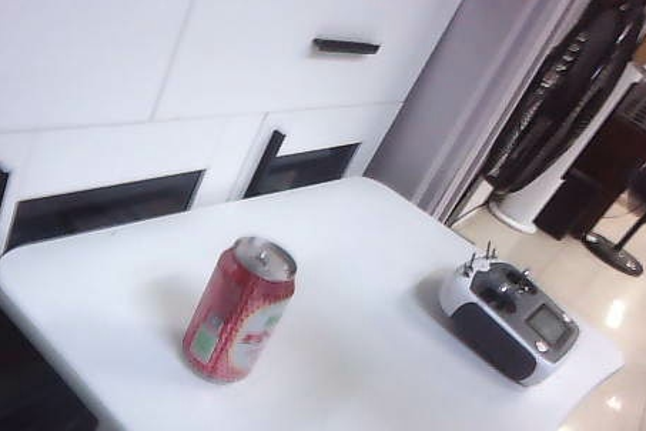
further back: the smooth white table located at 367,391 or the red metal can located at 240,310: the smooth white table
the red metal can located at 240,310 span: 0.124 meters
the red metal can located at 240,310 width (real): 0.062 meters
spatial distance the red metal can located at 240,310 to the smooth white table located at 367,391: 0.182 meters
